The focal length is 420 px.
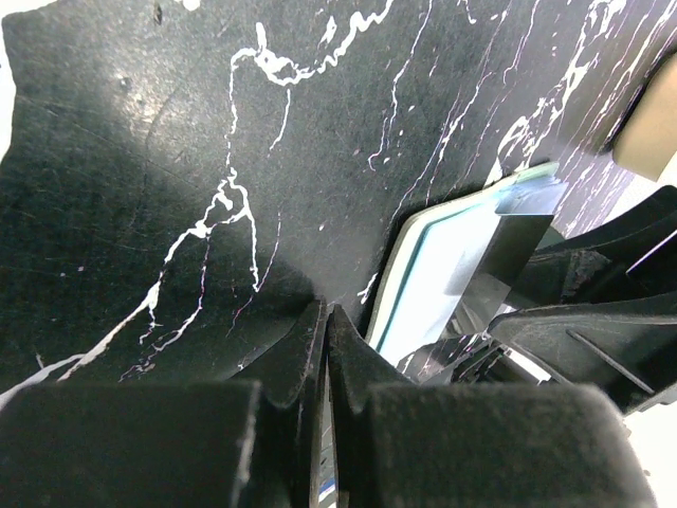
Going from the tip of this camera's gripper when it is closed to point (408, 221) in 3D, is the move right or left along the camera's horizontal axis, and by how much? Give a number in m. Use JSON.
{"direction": "right", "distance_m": 0.031}

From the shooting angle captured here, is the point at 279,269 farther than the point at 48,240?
Yes

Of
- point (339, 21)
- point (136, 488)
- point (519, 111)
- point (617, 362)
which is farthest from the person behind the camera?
point (617, 362)

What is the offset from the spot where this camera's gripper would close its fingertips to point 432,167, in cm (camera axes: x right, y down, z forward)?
(3.9, -5.1, 0.2)

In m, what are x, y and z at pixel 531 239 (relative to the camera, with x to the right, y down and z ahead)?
(0.103, -0.009, 0.212)

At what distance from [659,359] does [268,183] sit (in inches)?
8.16

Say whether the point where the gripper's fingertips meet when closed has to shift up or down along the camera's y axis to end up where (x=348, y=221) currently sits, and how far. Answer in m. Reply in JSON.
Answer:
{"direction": "up", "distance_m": 0.030}

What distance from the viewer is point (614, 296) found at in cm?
23.6

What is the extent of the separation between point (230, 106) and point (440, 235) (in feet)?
0.367

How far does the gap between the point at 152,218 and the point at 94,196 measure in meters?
0.013

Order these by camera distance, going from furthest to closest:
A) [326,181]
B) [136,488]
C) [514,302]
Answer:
[514,302] → [326,181] → [136,488]

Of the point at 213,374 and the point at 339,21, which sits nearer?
the point at 339,21

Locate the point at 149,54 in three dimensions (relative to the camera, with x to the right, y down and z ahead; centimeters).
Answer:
(-2.9, -3.2, 6.6)

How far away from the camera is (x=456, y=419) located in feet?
0.106

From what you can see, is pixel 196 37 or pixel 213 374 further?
pixel 213 374

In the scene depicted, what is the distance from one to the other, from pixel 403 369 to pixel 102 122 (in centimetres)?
25.1

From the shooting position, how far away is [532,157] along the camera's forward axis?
0.224m

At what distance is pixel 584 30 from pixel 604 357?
15.1 centimetres

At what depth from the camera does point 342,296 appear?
0.520ft

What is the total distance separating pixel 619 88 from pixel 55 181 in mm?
325

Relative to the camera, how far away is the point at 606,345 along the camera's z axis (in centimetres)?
19.9

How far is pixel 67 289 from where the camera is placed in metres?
0.078

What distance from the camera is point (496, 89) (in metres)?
0.153

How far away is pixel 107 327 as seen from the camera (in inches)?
3.53

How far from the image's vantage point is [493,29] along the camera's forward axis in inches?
5.10

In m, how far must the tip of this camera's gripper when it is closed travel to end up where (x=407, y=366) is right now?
0.157

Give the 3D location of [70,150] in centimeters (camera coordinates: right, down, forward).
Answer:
(-4.2, -1.7, 6.6)
